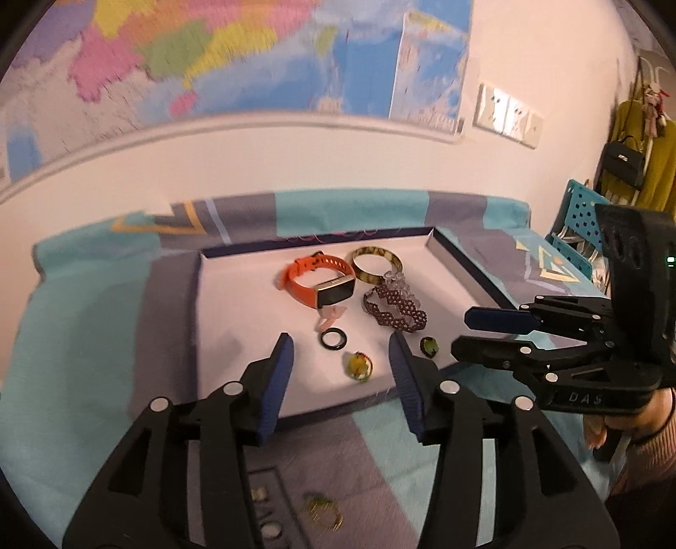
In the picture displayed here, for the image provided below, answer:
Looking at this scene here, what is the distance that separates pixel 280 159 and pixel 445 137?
27.6 cm

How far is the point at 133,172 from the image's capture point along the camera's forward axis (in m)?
0.240

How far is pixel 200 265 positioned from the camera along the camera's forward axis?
0.237 metres

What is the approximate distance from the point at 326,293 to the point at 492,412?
0.593ft

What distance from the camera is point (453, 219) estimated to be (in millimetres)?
459

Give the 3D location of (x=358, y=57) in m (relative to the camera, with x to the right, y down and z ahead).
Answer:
(0.023, -0.281, 0.253)

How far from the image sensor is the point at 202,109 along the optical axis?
0.234 meters

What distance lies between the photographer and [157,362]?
16.7 centimetres

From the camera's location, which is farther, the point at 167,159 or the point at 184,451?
the point at 167,159

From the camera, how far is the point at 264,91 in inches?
9.83

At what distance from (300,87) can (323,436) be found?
1.185 feet

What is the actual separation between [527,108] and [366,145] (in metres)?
0.408

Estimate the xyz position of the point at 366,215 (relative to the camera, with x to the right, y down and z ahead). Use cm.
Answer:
(3.9, -8.7, 38.7)

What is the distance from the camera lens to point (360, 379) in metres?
0.186

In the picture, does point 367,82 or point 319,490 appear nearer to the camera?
point 319,490

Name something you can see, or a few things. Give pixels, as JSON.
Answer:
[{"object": "yellow ring", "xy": [359, 366]}]

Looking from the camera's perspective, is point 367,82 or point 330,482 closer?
point 330,482

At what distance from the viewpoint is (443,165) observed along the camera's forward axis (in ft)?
1.334
